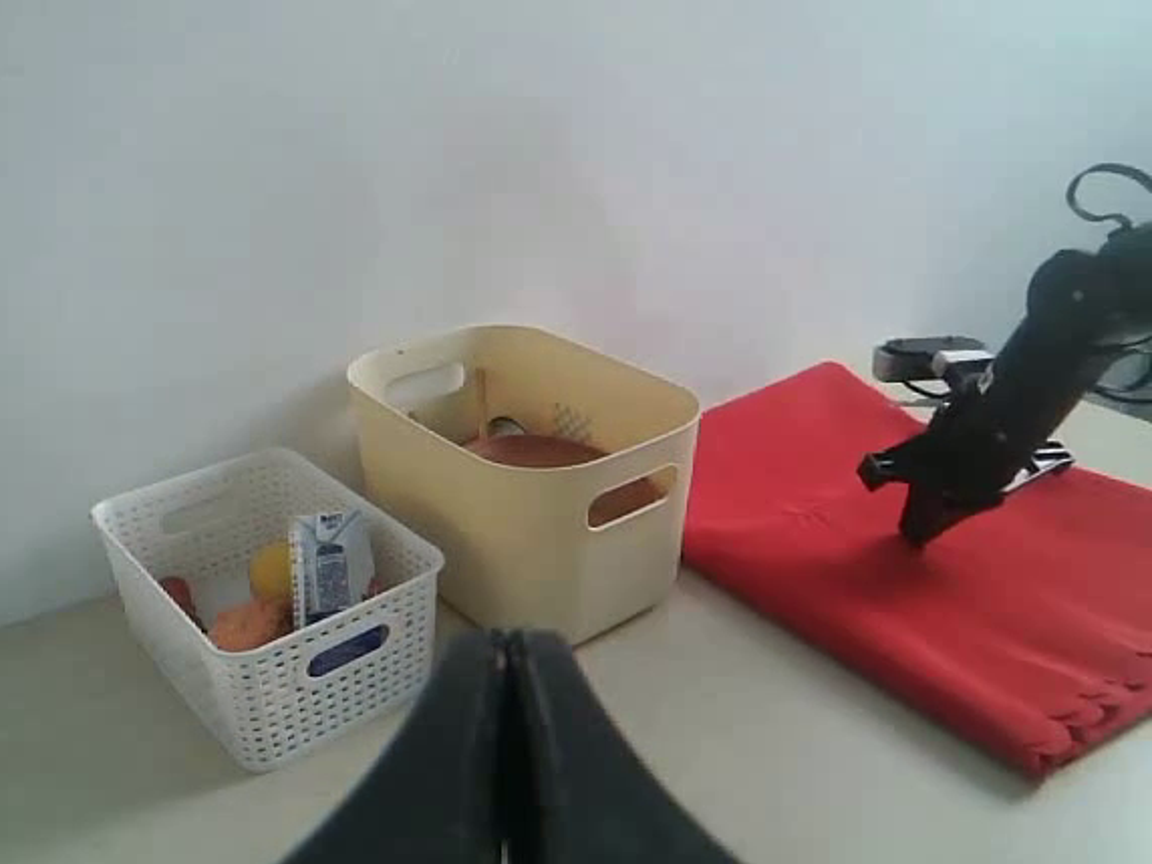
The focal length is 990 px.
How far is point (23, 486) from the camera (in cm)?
65.3
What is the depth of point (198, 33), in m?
0.600
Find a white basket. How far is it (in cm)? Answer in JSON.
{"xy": [196, 524], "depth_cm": 70.3}
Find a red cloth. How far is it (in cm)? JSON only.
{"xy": [1012, 629], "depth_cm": 64.4}
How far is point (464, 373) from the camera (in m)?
0.810
